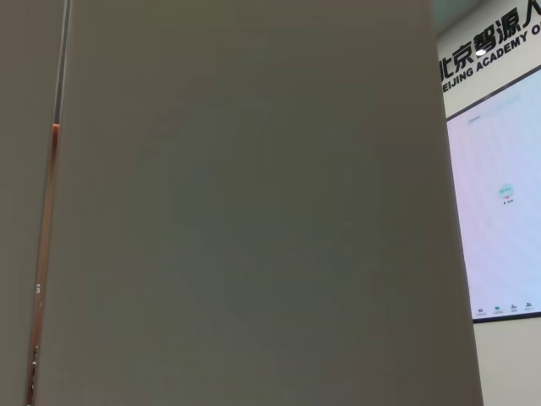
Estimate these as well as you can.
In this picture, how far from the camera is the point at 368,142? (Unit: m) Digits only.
0.52
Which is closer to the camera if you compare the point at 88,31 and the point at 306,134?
point at 88,31
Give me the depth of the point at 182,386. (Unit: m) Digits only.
0.37
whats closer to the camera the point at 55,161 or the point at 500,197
point at 55,161
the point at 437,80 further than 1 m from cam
No.
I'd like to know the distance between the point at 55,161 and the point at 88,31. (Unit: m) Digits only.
0.11
